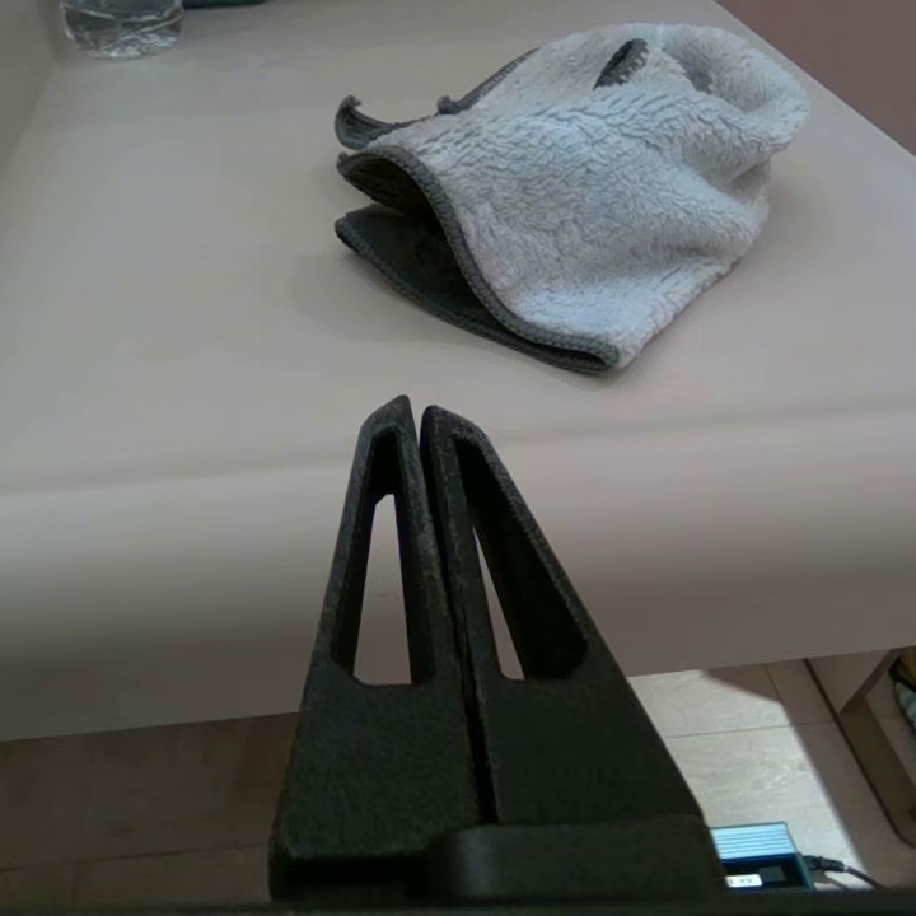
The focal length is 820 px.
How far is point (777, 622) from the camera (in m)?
0.225
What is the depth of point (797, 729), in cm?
96.7
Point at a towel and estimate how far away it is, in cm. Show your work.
Pixel: (569, 208)
Edges: (372, 264), (783, 148)
Apparent size = √((783 - 372)² + (264 - 148)²) = 427 px
Real size ≈ 13.4 cm
Distance = focal length · real size / apparent size = 820 · 13.4 / 427 = 25.7 cm
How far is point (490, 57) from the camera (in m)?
0.425
